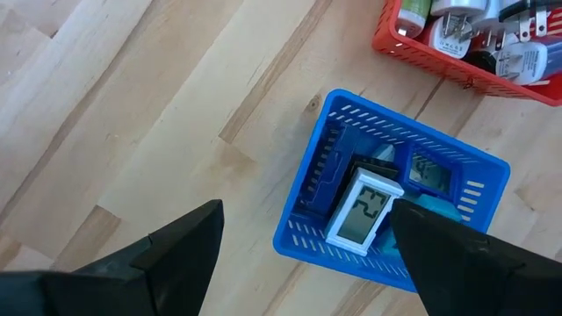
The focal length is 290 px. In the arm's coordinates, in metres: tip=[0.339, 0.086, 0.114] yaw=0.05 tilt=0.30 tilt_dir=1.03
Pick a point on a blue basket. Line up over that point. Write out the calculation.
Blue basket: at (348, 139)
Spot straight below the gripper: (269, 168)
Error right in the image ≈ 0.046 m
Error up in the image ≈ 0.026 m
Image right, in the arm's axes = (cos(yaw), sin(yaw)) = (cos(0.05), sin(0.05)) = (0.999, 0.050)
Image up, in the arm's axes = (-sin(yaw), cos(yaw)) = (-0.050, 0.999)
Move = error right × image right + error up × image up = 0.046 × (0.999, 0.050) + 0.026 × (-0.050, 0.999) = (0.045, 0.028) m
New position = tip + move = (0.339, 0.086) + (0.045, 0.028) = (0.384, 0.114) m
Length of the move = √(0.045² + 0.028²) = 0.053 m
Lined up before the move (within 0.02 m)? 0.053 ≥ 0.02, so no
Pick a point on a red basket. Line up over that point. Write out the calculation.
Red basket: at (392, 44)
Spot straight below the gripper: (269, 168)
Error right in the image ≈ 0.087 m
Error up in the image ≈ 0.094 m
Image right, in the arm's axes = (cos(yaw), sin(yaw)) = (cos(0.05), sin(0.05)) = (0.999, 0.050)
Image up, in the arm's axes = (-sin(yaw), cos(yaw)) = (-0.050, 0.999)
Move = error right × image right + error up × image up = 0.087 × (0.999, 0.050) + 0.094 × (-0.050, 0.999) = (0.082, 0.098) m
New position = tip + move = (0.339, 0.086) + (0.082, 0.098) = (0.421, 0.184) m
Length of the move = √(0.082² + 0.098²) = 0.128 m
Lined up before the move (within 0.02 m)? 0.128 ≥ 0.02, so no
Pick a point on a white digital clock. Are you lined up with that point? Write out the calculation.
White digital clock: at (371, 193)
Spot straight below the gripper: (269, 168)
Error right in the image ≈ 0.070 m
Error up in the image ≈ -0.016 m
Image right, in the arm's axes = (cos(yaw), sin(yaw)) = (cos(0.05), sin(0.05)) = (0.999, 0.050)
Image up, in the arm's axes = (-sin(yaw), cos(yaw)) = (-0.050, 0.999)
Move = error right × image right + error up × image up = 0.070 × (0.999, 0.050) + (-0.016) × (-0.050, 0.999) = (0.071, -0.012) m
New position = tip + move = (0.339, 0.086) + (0.071, -0.012) = (0.410, 0.074) m
Length of the move = √(0.071² + (-0.012)²) = 0.072 m
Lined up (within 0.02 m)? 0.072 ≥ 0.02, so no
